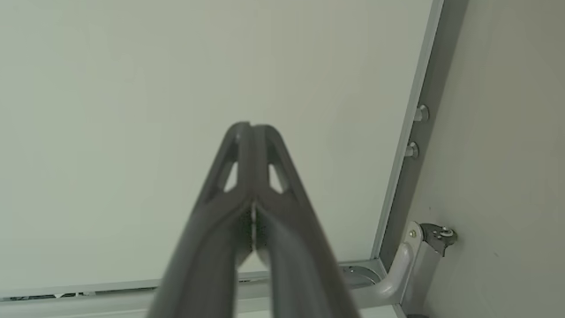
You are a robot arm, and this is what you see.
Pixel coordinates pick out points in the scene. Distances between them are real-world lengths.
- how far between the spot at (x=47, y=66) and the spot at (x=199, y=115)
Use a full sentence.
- Measured in 3D, the distance from the spot at (x=47, y=66) to the spot at (x=199, y=115) is 10.7in.
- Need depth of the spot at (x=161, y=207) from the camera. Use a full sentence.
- From the look of it, the spot at (x=161, y=207) is 35.3in from the camera.
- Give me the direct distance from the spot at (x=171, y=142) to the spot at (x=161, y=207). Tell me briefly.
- Straight-line distance, the spot at (x=171, y=142) to the spot at (x=161, y=207): 6.4in.
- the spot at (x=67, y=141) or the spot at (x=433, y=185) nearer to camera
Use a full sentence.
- Comparing the spot at (x=67, y=141) and the spot at (x=433, y=185), the smaller distance from the camera belongs to the spot at (x=67, y=141).
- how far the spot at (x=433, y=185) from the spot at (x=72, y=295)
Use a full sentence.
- Going straight from the spot at (x=433, y=185) to the spot at (x=72, y=295) covers 32.7in.
